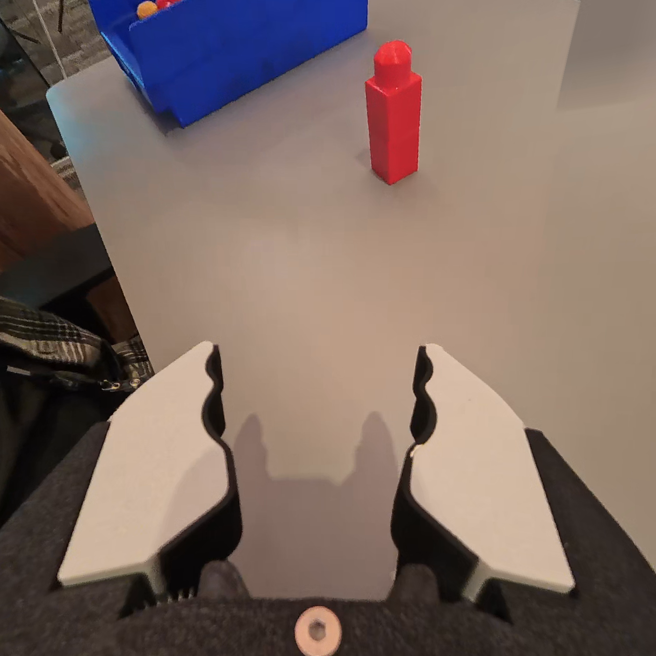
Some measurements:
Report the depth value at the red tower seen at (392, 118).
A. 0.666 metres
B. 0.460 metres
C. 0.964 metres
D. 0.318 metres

D

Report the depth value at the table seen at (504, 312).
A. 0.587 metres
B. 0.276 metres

B

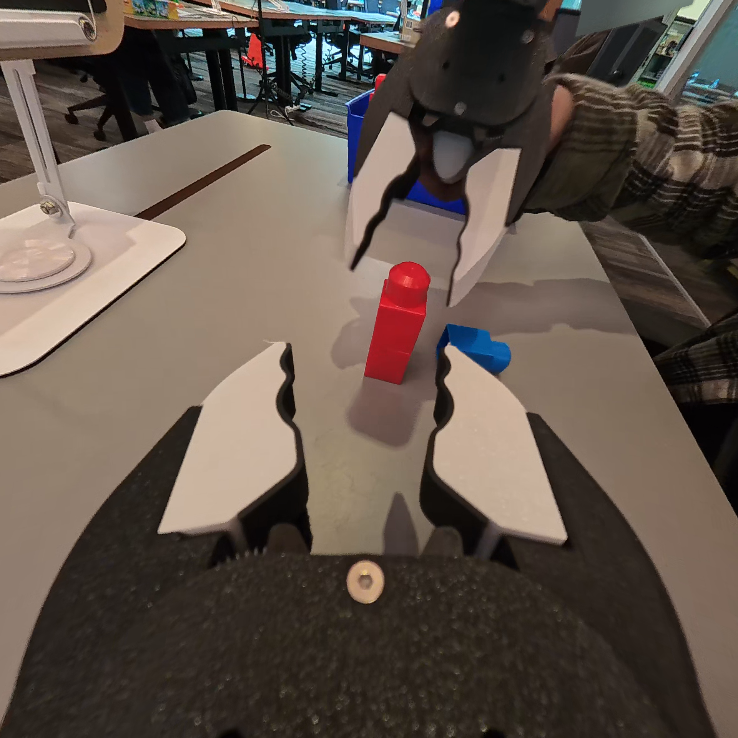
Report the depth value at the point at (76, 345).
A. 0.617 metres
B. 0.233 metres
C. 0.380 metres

B

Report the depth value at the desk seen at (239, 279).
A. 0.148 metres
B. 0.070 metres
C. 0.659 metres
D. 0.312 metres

D

